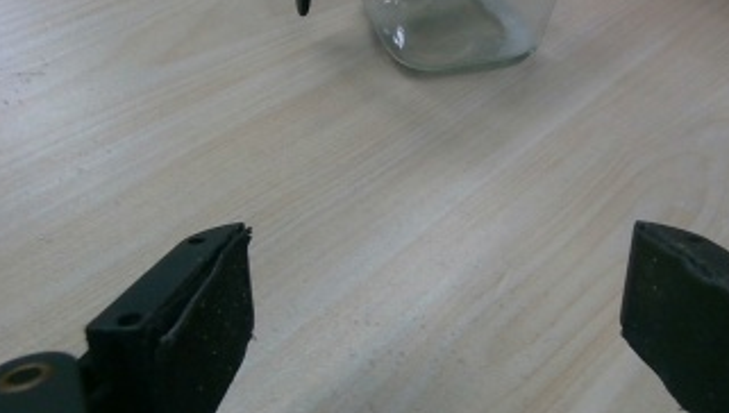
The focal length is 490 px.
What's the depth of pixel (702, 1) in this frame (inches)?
~10.7 in

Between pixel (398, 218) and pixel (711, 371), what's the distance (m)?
~0.111 m

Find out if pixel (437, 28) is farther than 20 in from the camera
no

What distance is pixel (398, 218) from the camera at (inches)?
~6.7 in

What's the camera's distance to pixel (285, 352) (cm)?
~14.1 cm

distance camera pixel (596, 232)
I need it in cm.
~17.1 cm

